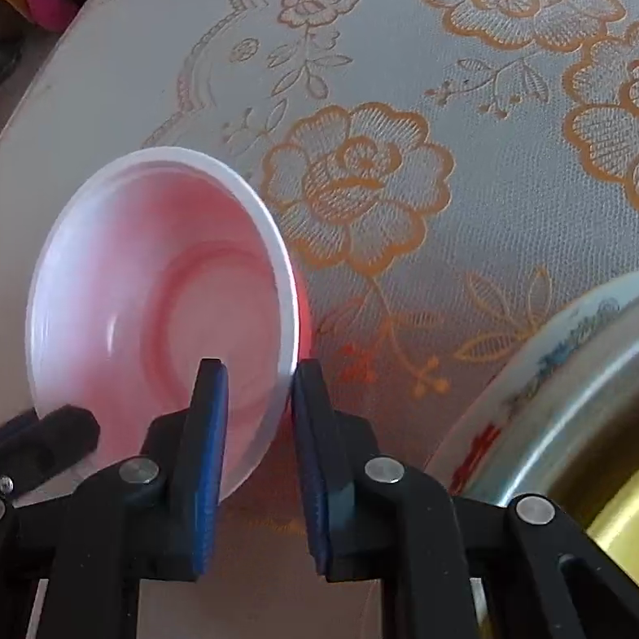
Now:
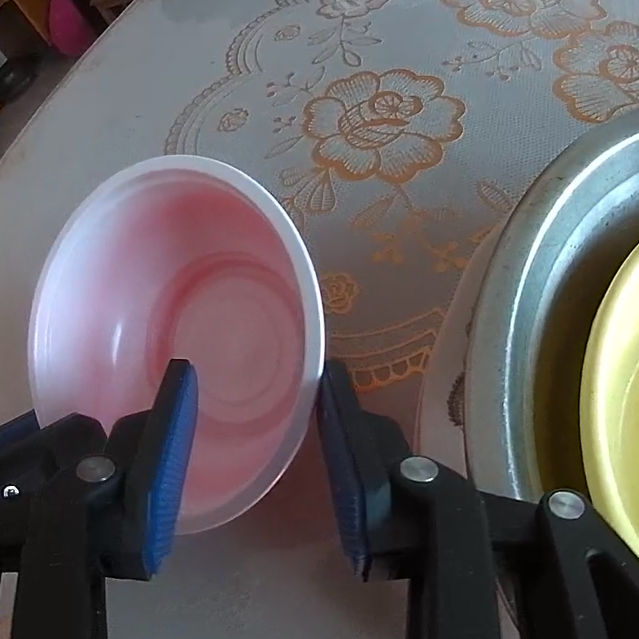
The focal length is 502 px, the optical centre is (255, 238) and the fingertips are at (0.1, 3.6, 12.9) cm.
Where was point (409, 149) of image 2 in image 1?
[385, 224]
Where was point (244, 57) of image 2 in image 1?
[196, 86]
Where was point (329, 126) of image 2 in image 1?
[291, 188]
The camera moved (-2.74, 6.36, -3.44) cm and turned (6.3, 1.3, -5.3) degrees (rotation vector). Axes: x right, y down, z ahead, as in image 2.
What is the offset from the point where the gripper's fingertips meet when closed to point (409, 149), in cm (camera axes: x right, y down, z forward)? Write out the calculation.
In image 1: (385, 224)
Lens distortion: small
Without the rotation = (385, 224) rotated by (-6.3, -1.3, 5.3) degrees = (372, 291)
Parallax in y = 291 - 149 = 142 px
Pixels from centre = 291 - 238 = 53 px
Depth = (focal length * move down - pixels from centre * move ahead) / parallax = (502 * 6.36 - 53 * (-3.44)) / 142 = (3192.72 - (-182.32)) / 142 = 3375.04 / 142 = 23.8 cm
Right of the camera ~ 7.6 cm
Down from the camera ~ -4.4 cm
Offset = (right, down, depth) - fingertips = (7.6, -4.4, 23.8) - (0.1, 3.6, 12.9) = (7.5, -8.0, 10.9) cm
Would closing now pinch that exact spot? no
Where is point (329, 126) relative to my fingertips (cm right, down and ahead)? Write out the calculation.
In image 1: (291, 188)
Lens distortion: small
Without the rotation = (291, 188) rotated by (-6.3, -1.3, 5.3) degrees = (281, 246)
Parallax in y = 246 - 126 = 120 px
Pixels from centre = 246 - 238 = 8 px
Depth = (focal length * move down - pixels from centre * move ahead) / parallax = (502 * 6.36 - 8 * (-3.44)) / 120 = (3192.72 - (-27.52)) / 120 = 3220.24 / 120 = 26.8 cm
Right of the camera ~ 4.0 cm
Down from the camera ~ -6.2 cm
Offset = (right, down, depth) - fingertips = (4.0, -6.2, 26.8) - (0.1, 3.6, 12.9) = (3.9, -9.8, 13.9) cm
Would closing now pinch that exact spot? no
